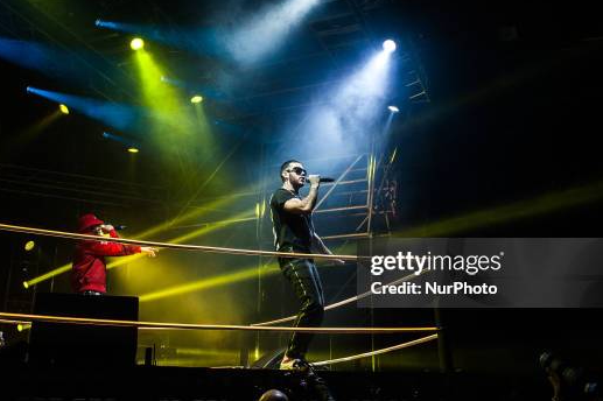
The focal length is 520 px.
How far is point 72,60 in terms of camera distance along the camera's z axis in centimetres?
839

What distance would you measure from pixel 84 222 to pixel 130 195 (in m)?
5.92

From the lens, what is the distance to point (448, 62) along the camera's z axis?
10.2 m

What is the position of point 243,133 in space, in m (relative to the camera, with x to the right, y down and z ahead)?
(-1.19, -1.36, 10.53)

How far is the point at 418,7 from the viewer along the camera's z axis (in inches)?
322

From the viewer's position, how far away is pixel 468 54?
9.60 m

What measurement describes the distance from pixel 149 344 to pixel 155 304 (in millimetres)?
1383

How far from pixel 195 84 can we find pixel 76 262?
4.36m

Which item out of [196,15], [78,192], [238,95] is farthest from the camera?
[78,192]

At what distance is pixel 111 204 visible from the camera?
1150 cm

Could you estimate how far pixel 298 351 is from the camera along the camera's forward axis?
3.84 metres

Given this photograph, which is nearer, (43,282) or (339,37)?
(339,37)

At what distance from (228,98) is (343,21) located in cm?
268

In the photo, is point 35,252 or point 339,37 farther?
point 35,252

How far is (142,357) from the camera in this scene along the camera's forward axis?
11720 millimetres

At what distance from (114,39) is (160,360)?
603cm

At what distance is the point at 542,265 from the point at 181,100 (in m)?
7.45

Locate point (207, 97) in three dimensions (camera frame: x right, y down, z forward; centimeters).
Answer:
(-171, -187, 938)

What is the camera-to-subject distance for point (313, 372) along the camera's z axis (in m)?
3.38

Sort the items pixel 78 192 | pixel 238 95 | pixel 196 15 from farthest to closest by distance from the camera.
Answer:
pixel 78 192, pixel 238 95, pixel 196 15

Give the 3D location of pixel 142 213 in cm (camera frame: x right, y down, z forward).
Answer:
(-363, 31, 1184)

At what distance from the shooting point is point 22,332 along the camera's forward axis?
371 inches
